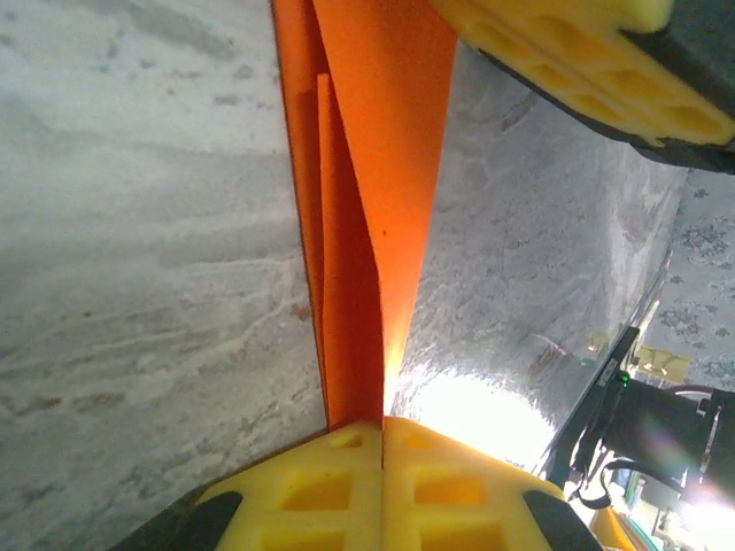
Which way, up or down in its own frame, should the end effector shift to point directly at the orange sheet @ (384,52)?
up
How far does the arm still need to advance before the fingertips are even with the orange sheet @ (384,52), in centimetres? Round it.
1
